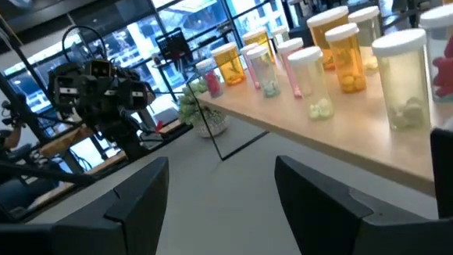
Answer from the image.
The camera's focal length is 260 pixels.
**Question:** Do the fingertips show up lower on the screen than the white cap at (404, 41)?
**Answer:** yes

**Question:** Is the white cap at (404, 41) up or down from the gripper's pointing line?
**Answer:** up

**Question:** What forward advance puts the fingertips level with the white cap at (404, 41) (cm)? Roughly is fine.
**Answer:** 6 cm

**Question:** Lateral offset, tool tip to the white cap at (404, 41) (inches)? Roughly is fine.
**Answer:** 4 in to the right

